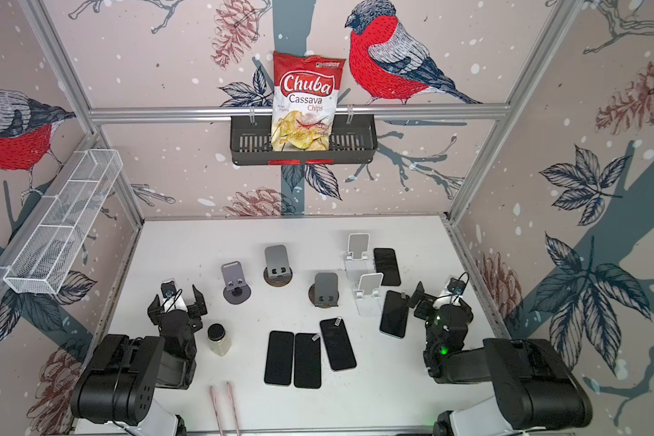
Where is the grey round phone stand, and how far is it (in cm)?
(237, 291), 102.4 cm
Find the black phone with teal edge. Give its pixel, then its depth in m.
(391, 325), 0.950 m
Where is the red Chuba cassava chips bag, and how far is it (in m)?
(302, 117), 0.874 m
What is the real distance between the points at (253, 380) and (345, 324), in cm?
30.1
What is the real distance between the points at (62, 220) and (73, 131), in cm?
31.3
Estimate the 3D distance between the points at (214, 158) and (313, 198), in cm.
38.6
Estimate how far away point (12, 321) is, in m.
0.702
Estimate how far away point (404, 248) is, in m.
1.141
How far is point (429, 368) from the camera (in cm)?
71.5
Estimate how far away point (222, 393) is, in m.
0.842
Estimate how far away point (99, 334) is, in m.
0.999
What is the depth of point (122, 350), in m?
0.537
